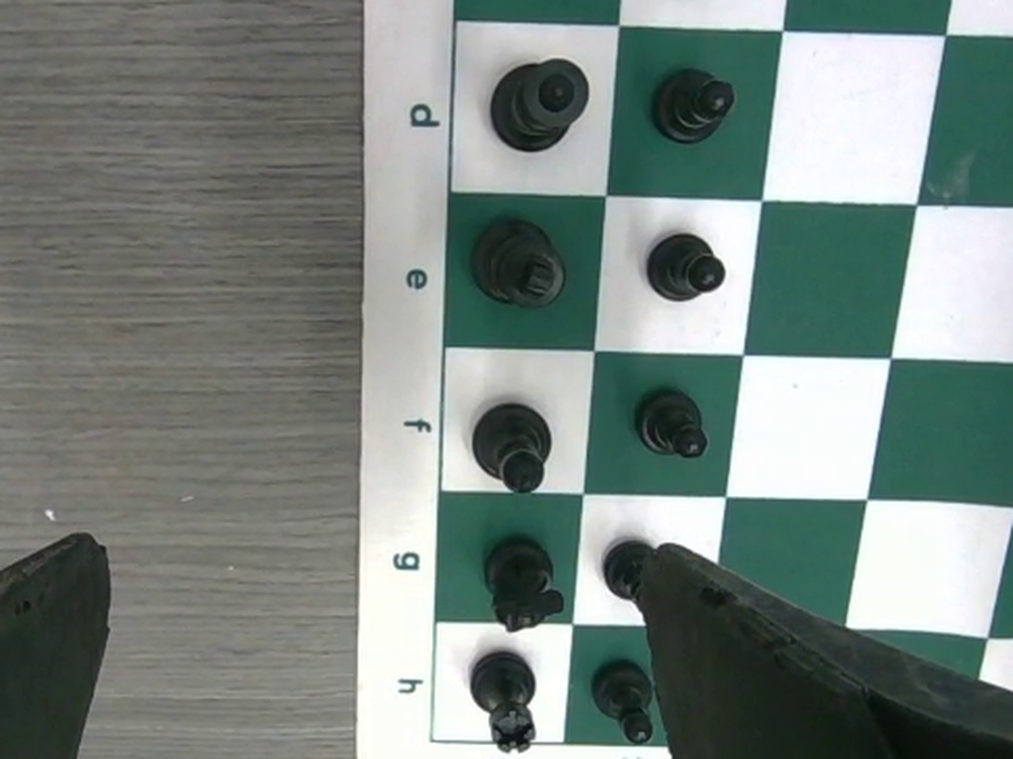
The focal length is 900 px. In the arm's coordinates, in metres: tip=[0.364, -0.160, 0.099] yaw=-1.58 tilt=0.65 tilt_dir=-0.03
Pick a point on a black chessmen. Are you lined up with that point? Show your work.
Black chessmen: at (695, 98)
Where the gripper would land if lowered vertically: (371, 451)
Gap right in the picture: about 0.070 m
Gap up in the picture: about 0.082 m
Picture right, in the arm's axes = (cos(yaw), sin(yaw)) = (cos(-1.58), sin(-1.58)) = (-0.009, -1.000)
Picture up, in the arm's axes = (-sin(yaw), cos(yaw)) = (1.000, -0.009)
Move = gap right * picture right + gap up * picture up = 0.070 * (-0.009, -1.000) + 0.082 * (1.000, -0.009) = (0.081, -0.071) m
Goal = tip + move = (0.364, -0.160) + (0.081, -0.071) = (0.445, -0.231) m
Length of the move = sqrt(0.081^2 + (-0.071)^2) = 0.108 m
Lined up (within 0.02 m)? 0.108 >= 0.02, so no
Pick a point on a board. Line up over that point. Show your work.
Board: at (972, 192)
Where the gripper would land if lowered vertically: (371, 451)
Gap right in the picture: about 0.141 m
Gap up in the picture: about 0.063 m
Picture right, in the arm's axes = (cos(yaw), sin(yaw)) = (cos(-1.58), sin(-1.58)) = (-0.009, -1.000)
Picture up, in the arm's axes = (-sin(yaw), cos(yaw)) = (1.000, -0.009)
Move = gap right * picture right + gap up * picture up = 0.141 * (-0.009, -1.000) + 0.063 * (1.000, -0.009) = (0.062, -0.142) m
Goal = tip + move = (0.364, -0.160) + (0.062, -0.142) = (0.426, -0.302) m
Length of the move = sqrt(0.062^2 + (-0.142)^2) = 0.155 m
Lined up to begin with (within 0.02 m)? 0.155 >= 0.02, so no
